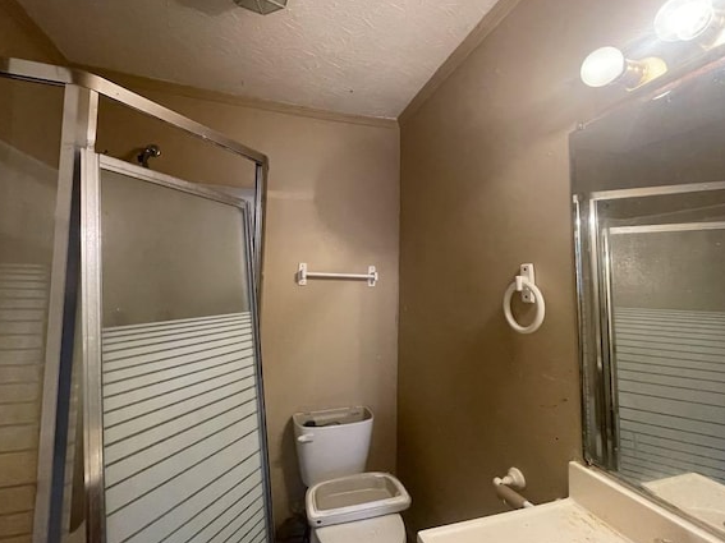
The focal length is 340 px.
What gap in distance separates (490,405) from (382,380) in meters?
0.93

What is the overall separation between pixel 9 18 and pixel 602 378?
2420mm

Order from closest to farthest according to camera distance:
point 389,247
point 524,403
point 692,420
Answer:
point 692,420 < point 524,403 < point 389,247

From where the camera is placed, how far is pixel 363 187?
2.21m

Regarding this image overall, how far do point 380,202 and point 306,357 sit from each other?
1.07 m

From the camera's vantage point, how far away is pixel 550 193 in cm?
110

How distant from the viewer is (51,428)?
0.87 metres

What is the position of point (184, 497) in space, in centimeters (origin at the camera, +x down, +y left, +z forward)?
(66, 52, 102)

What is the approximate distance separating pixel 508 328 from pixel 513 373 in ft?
0.51

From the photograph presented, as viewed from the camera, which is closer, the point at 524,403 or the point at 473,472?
the point at 524,403

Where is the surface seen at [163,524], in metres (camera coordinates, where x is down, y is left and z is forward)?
(0.70, 0.55, 0.96)

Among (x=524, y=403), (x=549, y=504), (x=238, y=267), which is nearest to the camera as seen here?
(x=549, y=504)

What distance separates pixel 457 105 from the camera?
162cm

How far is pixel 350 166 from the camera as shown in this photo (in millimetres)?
2189

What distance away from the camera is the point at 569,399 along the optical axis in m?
1.03

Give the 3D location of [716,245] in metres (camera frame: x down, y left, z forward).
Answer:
(-0.05, -0.74, 0.75)

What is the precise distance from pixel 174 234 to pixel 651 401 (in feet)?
4.75

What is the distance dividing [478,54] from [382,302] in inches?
55.2

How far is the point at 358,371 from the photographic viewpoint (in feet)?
7.05

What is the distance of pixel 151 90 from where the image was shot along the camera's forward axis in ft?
5.96

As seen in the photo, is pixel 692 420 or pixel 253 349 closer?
pixel 692 420

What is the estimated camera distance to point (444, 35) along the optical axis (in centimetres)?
147

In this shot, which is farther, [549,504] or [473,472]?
[473,472]
